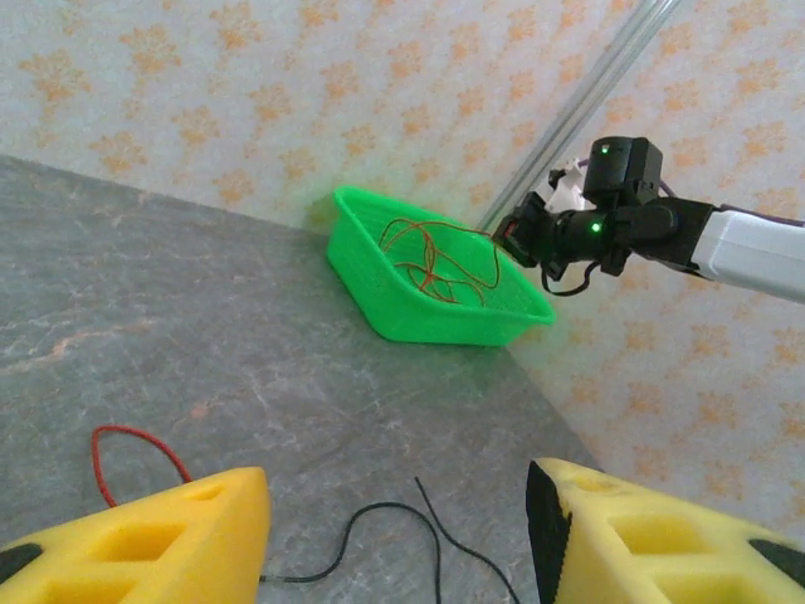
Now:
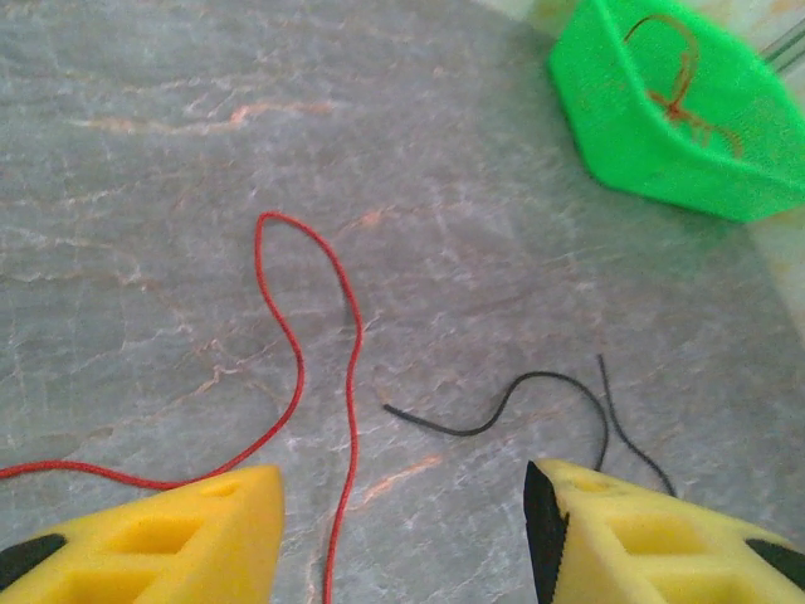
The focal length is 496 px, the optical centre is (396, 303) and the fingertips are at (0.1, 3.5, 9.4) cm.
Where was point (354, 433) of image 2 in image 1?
out of view
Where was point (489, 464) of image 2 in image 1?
[345, 600]
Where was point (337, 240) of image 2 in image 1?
[171, 437]
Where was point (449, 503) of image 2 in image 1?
out of view
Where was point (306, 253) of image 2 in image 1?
[143, 455]
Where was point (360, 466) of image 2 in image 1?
out of view
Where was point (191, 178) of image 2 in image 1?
[18, 412]
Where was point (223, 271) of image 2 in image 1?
[60, 491]
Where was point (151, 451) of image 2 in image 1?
out of view
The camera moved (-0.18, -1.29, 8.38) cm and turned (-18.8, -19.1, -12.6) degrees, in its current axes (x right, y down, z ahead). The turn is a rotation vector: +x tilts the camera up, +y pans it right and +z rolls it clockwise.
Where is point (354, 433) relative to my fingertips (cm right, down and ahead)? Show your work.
Same point in image 1: out of view, so can't triangulate
Depth by eye ≈ 26.8 cm
Right of the camera = (x - centre x) * depth / focal length = (354 - 396) * 26.8 / 496 = -2.3 cm
Down from the camera = (y - centre y) * depth / focal length = (433 - 303) * 26.8 / 496 = 7.0 cm
Offset = (right, down, depth) - fingertips = (-2.3, 7.0, 26.8) - (0.1, 3.5, 9.4) = (-2.4, 3.5, 17.4) cm
Between the fingers? no
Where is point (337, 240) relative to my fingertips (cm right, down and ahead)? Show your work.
Same point in image 1: (171, 437)
Lens distortion: small, but the shift is too small to rely on once the turn is undone
Depth by eye ≈ 33.0 cm
Right of the camera = (x - centre x) * depth / focal length = (337 - 396) * 33.0 / 496 = -3.9 cm
Down from the camera = (y - centre y) * depth / focal length = (240 - 303) * 33.0 / 496 = -4.2 cm
Offset = (right, down, depth) - fingertips = (-3.9, -4.2, 33.0) - (0.1, 3.5, 9.4) = (-4.0, -7.7, 23.6) cm
Between the fingers? no
